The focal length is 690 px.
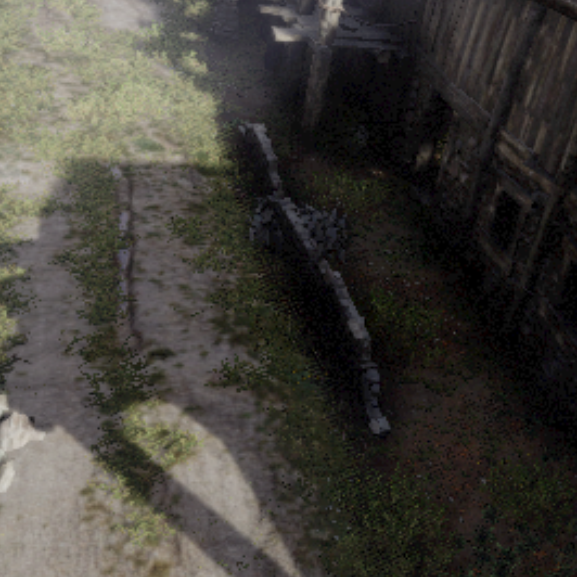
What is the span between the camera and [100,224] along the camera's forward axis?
1314 centimetres

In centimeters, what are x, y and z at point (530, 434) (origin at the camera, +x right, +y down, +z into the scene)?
(367, 223, 991)

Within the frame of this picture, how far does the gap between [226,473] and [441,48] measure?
10.4 m

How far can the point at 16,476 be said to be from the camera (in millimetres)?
8477

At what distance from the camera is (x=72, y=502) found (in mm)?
8243

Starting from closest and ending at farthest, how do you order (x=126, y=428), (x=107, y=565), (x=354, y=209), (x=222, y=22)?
1. (x=107, y=565)
2. (x=126, y=428)
3. (x=354, y=209)
4. (x=222, y=22)

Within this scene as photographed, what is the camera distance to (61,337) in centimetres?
1056

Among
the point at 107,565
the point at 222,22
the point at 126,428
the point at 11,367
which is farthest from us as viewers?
the point at 222,22

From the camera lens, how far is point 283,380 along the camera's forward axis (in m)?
10.3

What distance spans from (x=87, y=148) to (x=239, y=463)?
8.79 metres

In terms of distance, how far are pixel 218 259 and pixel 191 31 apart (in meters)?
12.2

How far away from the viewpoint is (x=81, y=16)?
2120 centimetres

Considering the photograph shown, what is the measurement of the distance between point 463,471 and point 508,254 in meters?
4.29

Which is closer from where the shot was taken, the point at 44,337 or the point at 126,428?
the point at 126,428

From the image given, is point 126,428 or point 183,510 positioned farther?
point 126,428

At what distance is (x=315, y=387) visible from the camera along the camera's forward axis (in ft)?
33.9

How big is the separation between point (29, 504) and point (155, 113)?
10.8 metres

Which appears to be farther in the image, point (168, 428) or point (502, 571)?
point (168, 428)

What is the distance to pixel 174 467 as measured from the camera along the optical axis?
28.8ft

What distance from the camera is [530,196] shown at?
11187 millimetres

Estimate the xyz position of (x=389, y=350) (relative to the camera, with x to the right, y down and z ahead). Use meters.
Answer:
(1.66, 1.01, 10.98)

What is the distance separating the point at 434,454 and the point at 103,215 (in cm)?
743

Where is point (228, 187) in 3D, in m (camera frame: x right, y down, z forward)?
(-1.07, -2.02, 14.92)
